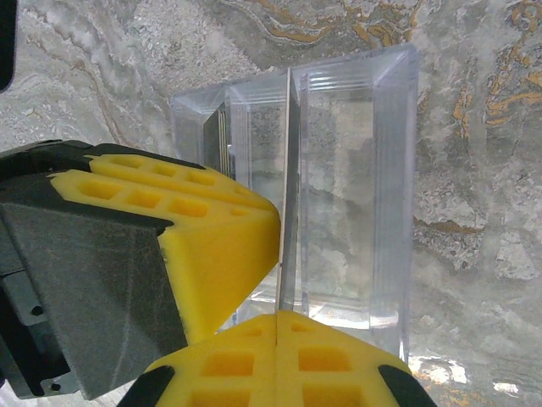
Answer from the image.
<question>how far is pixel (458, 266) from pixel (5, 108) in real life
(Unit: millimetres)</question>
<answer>about 348 millimetres</answer>
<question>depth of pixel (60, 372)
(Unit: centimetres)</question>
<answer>about 9.5 centimetres</answer>
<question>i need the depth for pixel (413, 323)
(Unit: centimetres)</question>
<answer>about 15.5 centimetres</answer>
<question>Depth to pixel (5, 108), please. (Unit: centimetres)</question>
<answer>about 27.4 centimetres</answer>
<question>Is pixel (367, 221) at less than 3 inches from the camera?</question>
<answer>no</answer>
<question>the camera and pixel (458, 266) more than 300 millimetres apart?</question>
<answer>no</answer>
